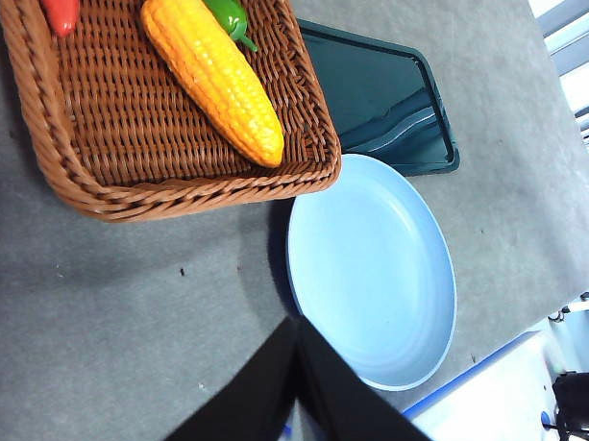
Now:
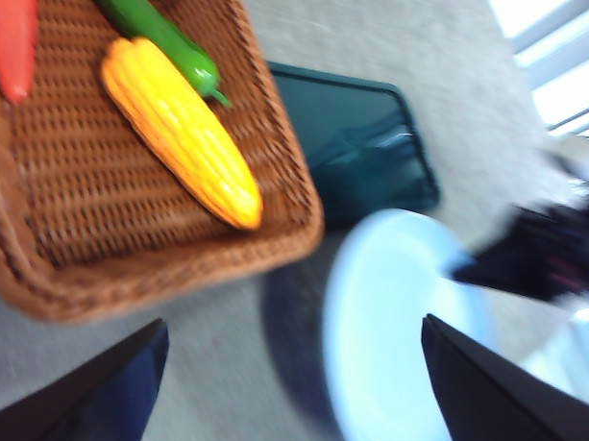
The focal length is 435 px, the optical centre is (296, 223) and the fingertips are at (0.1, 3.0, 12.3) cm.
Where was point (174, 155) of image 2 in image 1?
[206, 93]
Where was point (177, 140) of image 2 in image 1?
[209, 79]
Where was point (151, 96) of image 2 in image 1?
[187, 35]
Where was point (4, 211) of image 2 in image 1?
[59, 120]
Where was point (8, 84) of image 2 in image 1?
[57, 17]
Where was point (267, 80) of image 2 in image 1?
[293, 26]
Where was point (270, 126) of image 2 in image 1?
[295, 71]
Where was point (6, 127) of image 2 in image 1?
[54, 57]
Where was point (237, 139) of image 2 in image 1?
[265, 83]
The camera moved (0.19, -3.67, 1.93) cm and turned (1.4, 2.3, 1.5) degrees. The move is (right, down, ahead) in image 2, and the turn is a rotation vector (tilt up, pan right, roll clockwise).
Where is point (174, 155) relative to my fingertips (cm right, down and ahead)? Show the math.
In image 1: (206, 93)
Lens distortion: small
Without the rotation = (206, 93) rotated by (-1.4, -2.3, -1.5) degrees = (185, 106)
Parallax in y = 106 − 155 = -49 px
Pixels from centre = 106 − 223 = -117 px
Depth = (focal length × move down − pixels from centre × move ahead) / parallax = (435 × (-3.67) − (-117) × 1.93) / (-49) = (-1596.45 − (-225.81)) / (-49) = -1370.64 / (-49) = 28.0 cm
Right of the camera = (x − centre x) × depth / focal length = (174 − 296) × 28.0 / 435 = -7.9 cm
Down from the camera = (y − centre y) × depth / focal length = (155 − 223) × 28.0 / 435 = -4.4 cm
From the fingertips = (right, down, depth) − fingertips = (-7.9, -4.4, 28.0) − (0.1, 3.0, 12.3) = (-8.0, -7.4, 15.7) cm
Between the fingers? no
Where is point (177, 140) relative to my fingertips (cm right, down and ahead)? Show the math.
In image 1: (209, 79)
Lens distortion: small
Without the rotation = (209, 79) rotated by (-1.4, -2.3, -1.5) degrees = (188, 92)
Parallax in y = 92 − 140 = -48 px
Pixels from centre = 92 − 223 = -131 px
Depth = (focal length × move down − pixels from centre × move ahead) / parallax = (435 × (-3.67) − (-131) × 1.93) / (-48) = (-1596.45 − (-252.83)) / (-48) = -1343.62 / (-48) = 28.0 cm
Right of the camera = (x − centre x) × depth / focal length = (177 − 296) × 28.0 / 435 = -7.7 cm
Down from the camera = (y − centre y) × depth / focal length = (140 − 223) × 28.0 / 435 = -5.3 cm
From the fingertips = (right, down, depth) − fingertips = (-7.7, -5.3, 28.0) − (0.1, 3.0, 12.3) = (-7.8, -8.3, 15.7) cm
Between the fingers? no
